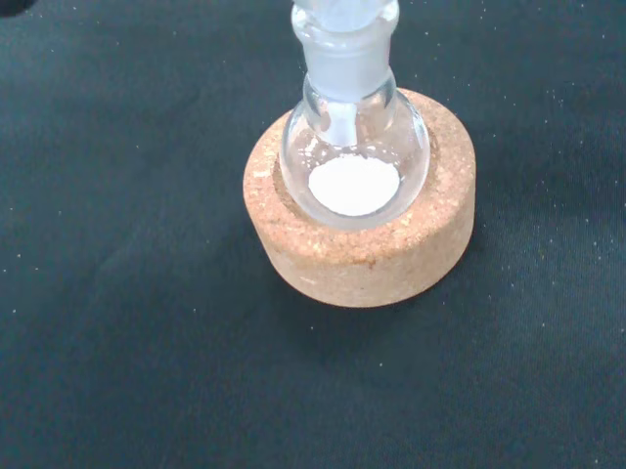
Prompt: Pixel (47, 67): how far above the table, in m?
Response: 0.000 m

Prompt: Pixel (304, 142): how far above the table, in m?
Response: 0.044 m

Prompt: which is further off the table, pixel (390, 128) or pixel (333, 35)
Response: pixel (333, 35)

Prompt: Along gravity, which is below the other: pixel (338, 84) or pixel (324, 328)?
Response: pixel (324, 328)

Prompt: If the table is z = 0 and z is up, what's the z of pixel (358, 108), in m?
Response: 0.060 m

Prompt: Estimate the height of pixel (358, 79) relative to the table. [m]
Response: 0.071 m

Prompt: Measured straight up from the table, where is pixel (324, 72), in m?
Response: 0.073 m

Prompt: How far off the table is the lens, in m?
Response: 0.180 m

